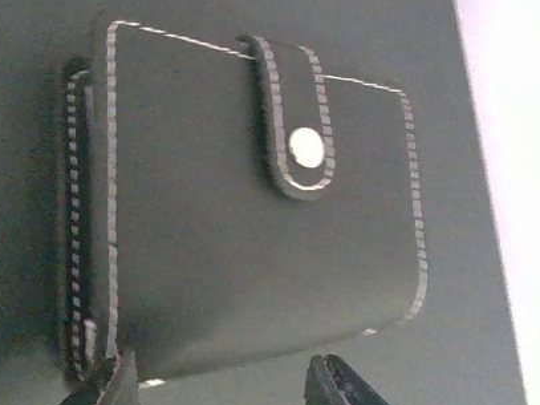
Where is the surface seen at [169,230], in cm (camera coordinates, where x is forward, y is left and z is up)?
(10.9, 2.1, -0.6)

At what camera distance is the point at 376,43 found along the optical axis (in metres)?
0.209

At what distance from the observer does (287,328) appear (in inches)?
5.13

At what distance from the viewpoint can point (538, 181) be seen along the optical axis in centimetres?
30.4

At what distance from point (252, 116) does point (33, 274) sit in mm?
64

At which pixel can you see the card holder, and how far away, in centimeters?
(240, 214), 12.3 centimeters

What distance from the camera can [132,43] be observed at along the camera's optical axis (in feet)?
0.354

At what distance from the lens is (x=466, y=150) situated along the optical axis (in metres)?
0.257

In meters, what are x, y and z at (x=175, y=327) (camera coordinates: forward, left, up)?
(0.108, 0.020, -0.026)

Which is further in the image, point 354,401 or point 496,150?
point 496,150

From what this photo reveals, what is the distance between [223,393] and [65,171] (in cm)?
7.7

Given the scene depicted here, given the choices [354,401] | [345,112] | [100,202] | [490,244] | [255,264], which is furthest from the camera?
[490,244]

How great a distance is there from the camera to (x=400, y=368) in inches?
8.04

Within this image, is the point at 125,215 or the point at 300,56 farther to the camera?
the point at 300,56

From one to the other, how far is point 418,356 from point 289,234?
0.361ft

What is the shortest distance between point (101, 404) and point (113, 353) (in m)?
0.030

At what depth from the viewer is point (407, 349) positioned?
0.684 feet

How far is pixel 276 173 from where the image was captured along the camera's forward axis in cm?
12.8
